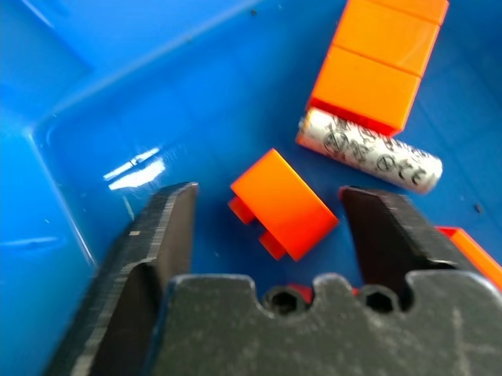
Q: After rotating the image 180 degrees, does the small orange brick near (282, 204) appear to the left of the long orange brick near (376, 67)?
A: no
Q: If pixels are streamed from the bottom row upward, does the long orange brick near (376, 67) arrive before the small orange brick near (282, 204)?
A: no
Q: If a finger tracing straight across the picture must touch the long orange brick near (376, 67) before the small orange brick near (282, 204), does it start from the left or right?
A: right
